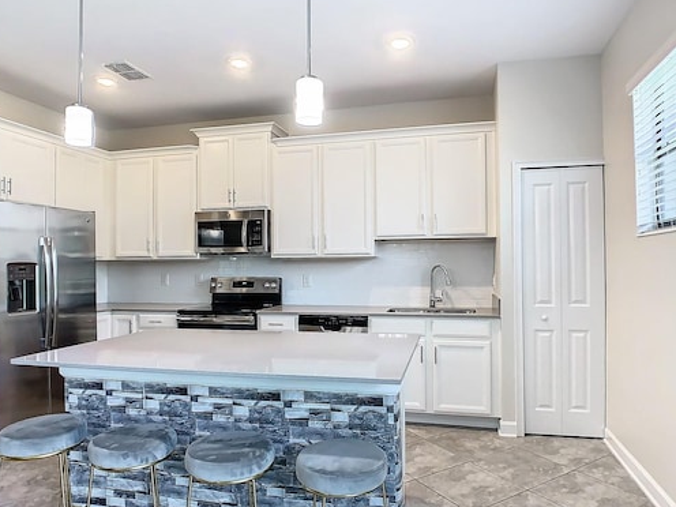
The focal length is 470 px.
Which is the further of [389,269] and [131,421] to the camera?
[389,269]

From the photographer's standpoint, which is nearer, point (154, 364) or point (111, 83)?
point (154, 364)

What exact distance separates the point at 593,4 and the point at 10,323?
4.23 m

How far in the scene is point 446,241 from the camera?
4.22 metres

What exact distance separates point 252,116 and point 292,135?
512 millimetres

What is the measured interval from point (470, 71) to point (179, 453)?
10.9 feet

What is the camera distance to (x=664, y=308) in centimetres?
235

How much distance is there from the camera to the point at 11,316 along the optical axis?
3.28m

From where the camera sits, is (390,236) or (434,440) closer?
(434,440)

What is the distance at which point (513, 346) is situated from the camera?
346 cm

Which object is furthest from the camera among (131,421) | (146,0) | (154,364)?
(146,0)

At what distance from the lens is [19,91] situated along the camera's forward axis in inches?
163

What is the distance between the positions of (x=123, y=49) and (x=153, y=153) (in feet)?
4.83

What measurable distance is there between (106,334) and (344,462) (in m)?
3.55

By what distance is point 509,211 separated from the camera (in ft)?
11.5

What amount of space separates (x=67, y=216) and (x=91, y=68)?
1.14m

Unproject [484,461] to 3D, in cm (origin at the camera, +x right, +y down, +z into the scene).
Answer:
(95, 135, 300)

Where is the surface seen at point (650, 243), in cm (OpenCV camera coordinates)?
(170, -5, 252)

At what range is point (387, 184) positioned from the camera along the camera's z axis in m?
4.05

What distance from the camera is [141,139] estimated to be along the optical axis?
206 inches

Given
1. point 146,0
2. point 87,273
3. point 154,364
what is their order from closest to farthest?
point 154,364 → point 146,0 → point 87,273

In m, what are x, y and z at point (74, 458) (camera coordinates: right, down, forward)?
(-1.23, 0.96, 2.20)

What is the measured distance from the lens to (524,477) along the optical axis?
2.75m
